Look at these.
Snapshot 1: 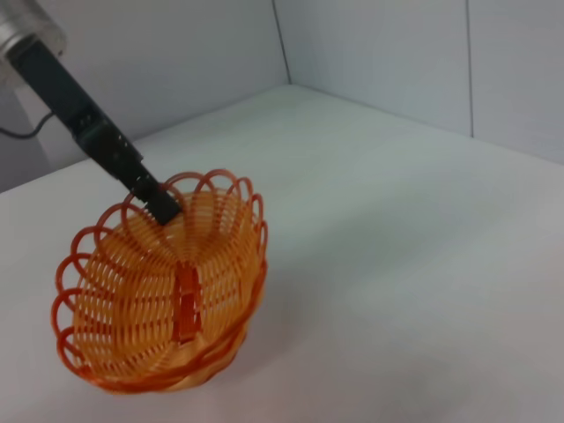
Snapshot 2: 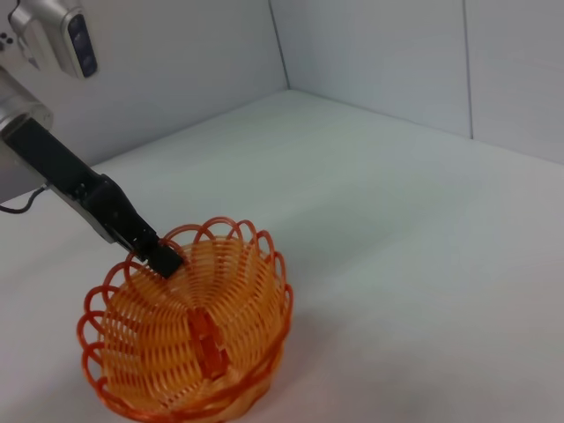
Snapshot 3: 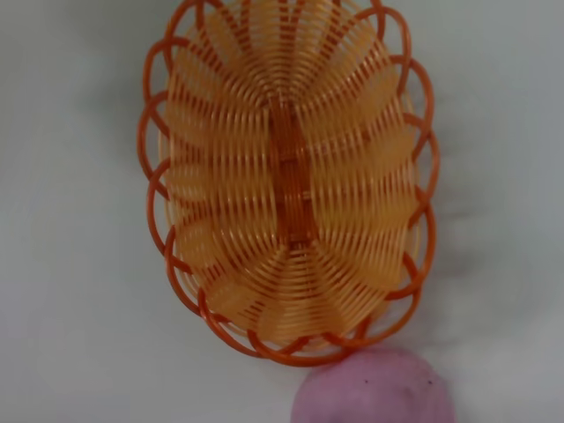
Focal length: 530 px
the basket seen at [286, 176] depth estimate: 0.26 m
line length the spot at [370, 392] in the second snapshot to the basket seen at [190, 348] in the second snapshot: 0.12 m
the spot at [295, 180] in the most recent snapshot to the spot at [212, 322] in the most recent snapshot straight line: 0.08 m
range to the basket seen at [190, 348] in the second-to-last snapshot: 0.35 m
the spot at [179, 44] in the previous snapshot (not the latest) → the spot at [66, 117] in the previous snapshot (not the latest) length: 0.19 m
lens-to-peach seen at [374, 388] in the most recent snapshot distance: 0.19 m
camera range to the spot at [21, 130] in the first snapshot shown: 0.76 m
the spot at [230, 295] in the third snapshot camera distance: 0.23 m
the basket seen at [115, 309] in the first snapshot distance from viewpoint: 0.36 m
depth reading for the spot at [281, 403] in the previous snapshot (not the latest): 0.33 m
